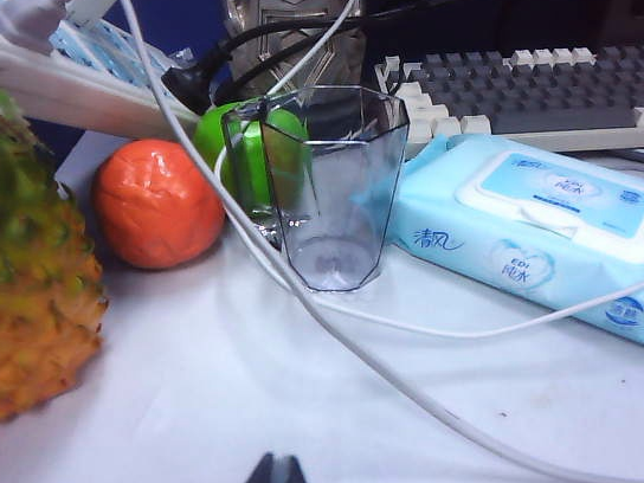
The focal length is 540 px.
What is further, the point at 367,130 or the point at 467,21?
the point at 467,21

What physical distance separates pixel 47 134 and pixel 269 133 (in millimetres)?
279

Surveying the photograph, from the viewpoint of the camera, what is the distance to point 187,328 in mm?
303

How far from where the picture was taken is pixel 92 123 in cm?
30.6

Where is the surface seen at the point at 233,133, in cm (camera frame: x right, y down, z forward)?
(-5.3, -6.5, 32.4)

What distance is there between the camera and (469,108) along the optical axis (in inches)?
17.74

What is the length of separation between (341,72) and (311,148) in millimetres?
236

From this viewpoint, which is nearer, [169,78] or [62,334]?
[62,334]

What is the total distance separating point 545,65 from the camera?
1.613 feet

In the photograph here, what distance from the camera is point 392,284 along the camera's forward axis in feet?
1.080

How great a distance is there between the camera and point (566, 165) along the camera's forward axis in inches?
14.07

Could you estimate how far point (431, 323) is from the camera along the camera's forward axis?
11.89 inches

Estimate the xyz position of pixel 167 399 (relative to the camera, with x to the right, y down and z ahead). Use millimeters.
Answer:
(-76, 77, 264)

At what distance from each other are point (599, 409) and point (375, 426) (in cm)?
10.7

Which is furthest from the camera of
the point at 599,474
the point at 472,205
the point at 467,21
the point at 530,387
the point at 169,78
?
the point at 467,21

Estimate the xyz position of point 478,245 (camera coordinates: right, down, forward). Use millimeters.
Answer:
(92, 2, 312)

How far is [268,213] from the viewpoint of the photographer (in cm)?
36.0

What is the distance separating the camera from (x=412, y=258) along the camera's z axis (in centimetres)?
34.9

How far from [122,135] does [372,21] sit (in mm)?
219

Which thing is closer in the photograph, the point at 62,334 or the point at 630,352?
the point at 62,334

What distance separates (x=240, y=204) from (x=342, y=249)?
3.48 inches

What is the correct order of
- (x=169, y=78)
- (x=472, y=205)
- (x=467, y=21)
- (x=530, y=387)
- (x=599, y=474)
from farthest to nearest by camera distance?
(x=467, y=21) > (x=169, y=78) > (x=472, y=205) > (x=530, y=387) > (x=599, y=474)

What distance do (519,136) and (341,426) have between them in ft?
0.948
